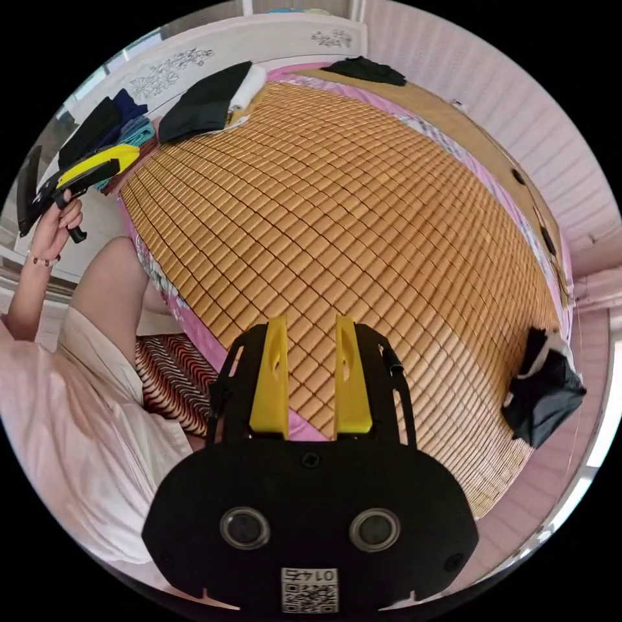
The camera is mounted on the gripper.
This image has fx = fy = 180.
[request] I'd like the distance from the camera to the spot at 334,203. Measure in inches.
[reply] 14.7 inches
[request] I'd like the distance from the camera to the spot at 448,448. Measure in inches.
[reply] 12.4 inches
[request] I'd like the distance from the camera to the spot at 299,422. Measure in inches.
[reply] 12.6 inches
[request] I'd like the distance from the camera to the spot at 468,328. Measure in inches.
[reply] 13.5 inches
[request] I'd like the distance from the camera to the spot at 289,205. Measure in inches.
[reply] 14.5 inches
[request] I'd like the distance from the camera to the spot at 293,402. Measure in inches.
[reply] 12.5 inches
